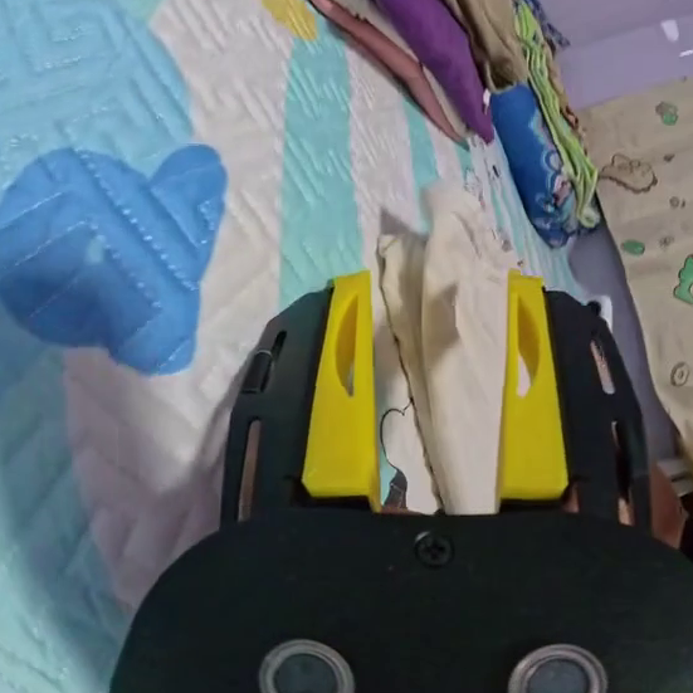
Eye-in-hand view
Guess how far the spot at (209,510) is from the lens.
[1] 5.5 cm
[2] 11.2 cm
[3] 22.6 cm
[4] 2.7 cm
[2]
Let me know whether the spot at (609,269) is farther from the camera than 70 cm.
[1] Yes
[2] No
[1]
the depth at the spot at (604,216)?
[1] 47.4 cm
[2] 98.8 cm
[2]
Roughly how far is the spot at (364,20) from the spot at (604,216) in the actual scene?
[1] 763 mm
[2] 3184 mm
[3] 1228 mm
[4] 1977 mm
[3]
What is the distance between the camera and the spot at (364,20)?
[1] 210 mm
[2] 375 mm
[1]
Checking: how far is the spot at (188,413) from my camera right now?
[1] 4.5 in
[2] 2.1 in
[1]
